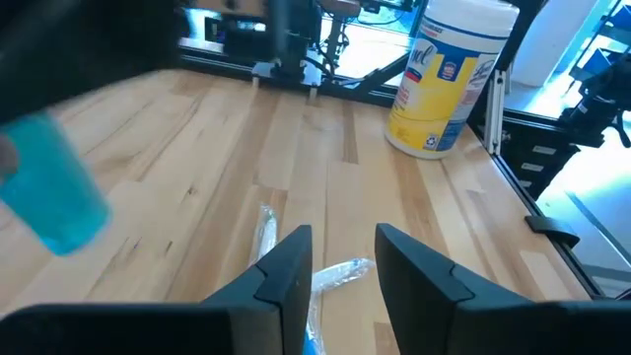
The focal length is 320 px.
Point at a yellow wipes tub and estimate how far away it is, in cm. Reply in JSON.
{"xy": [465, 29], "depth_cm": 36.6}
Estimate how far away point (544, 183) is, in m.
0.671
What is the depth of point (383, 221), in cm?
35.2
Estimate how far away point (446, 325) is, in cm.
6.0
